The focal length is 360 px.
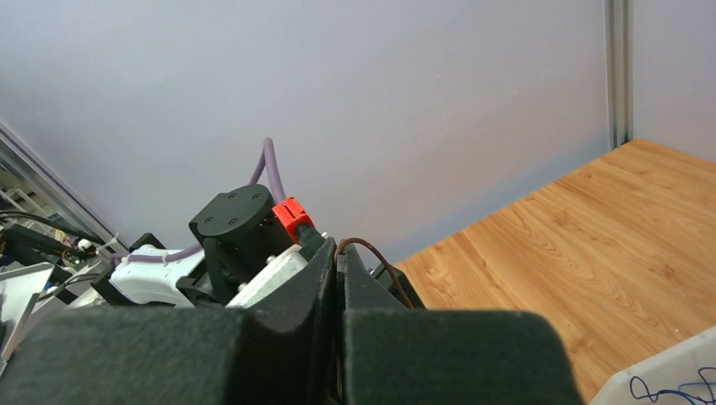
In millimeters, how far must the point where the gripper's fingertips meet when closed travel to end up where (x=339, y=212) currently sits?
602

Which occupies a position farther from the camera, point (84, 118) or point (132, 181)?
point (132, 181)

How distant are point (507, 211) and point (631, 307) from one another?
11.48 inches

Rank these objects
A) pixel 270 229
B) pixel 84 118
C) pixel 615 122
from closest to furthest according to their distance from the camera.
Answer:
pixel 270 229 < pixel 84 118 < pixel 615 122

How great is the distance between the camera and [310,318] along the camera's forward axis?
7.1 cm

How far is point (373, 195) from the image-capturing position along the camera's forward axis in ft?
2.460

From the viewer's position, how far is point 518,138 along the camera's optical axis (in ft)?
2.501

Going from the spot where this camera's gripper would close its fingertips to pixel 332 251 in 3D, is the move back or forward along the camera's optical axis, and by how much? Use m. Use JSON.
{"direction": "back", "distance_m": 0.024}

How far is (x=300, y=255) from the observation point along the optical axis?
7.25 inches

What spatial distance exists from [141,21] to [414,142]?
0.491 metres

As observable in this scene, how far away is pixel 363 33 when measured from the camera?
0.601 meters

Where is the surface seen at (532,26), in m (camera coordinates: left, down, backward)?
(-0.324, -0.318, -0.657)

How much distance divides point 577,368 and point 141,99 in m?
0.755

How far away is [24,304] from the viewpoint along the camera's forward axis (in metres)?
0.474

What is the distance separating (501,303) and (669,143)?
48.9 cm

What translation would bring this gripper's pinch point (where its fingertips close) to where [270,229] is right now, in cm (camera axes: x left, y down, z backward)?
(5.2, 0.0, -10.2)

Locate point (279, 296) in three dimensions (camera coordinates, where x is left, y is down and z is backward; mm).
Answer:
(18, 23, -86)

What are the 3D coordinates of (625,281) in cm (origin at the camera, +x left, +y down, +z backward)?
(-41.7, 12.5, -55.3)

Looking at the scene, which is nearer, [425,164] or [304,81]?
[304,81]

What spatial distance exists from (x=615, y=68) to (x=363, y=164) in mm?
543

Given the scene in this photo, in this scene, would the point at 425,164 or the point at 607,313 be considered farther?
the point at 425,164

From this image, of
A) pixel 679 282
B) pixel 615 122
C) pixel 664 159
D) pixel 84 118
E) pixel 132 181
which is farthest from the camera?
pixel 615 122

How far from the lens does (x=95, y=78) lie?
0.544m

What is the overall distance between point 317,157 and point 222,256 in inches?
17.78

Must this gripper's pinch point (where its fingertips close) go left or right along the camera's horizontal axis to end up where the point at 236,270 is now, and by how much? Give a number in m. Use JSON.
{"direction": "left", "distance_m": 0.077}

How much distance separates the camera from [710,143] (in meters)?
0.643

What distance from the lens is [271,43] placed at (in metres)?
0.578
